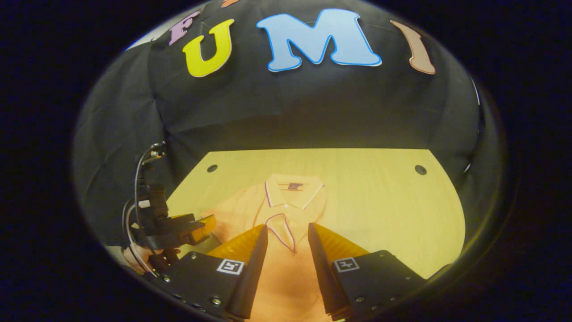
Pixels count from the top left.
How far off is the shirt at (286, 269) from whoever took this picture?
=> 21.9cm
From the shirt at (286, 269), how far is the folded sleeve at (279, 226)?
=> 12.2cm
What's the camera's distance to the folded sleeve at (279, 226)?
=> 31.7cm
Calculate the distance from pixel (352, 141) to pixel (215, 173).
=> 58.8cm
From the camera, how far is pixel (215, 180)?
=> 52.1cm
